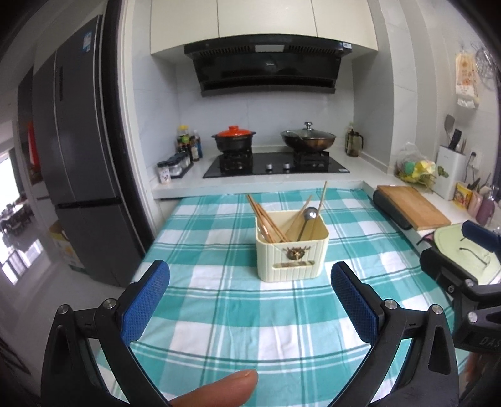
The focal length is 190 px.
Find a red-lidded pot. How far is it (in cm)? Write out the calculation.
Location: (235, 139)
Edge pixels: (215, 140), (252, 136)
Apparent size = √((252 - 215)² + (140 - 136)²) = 37 px
Real size ≈ 20.0 cm
Distance = focal length · real size / apparent size = 190 · 20.0 / 37 = 102.7 cm
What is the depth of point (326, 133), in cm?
96.8
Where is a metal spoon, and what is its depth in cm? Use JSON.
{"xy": [310, 212], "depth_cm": 46.8}
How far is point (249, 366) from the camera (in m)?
0.259
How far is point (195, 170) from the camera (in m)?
1.055
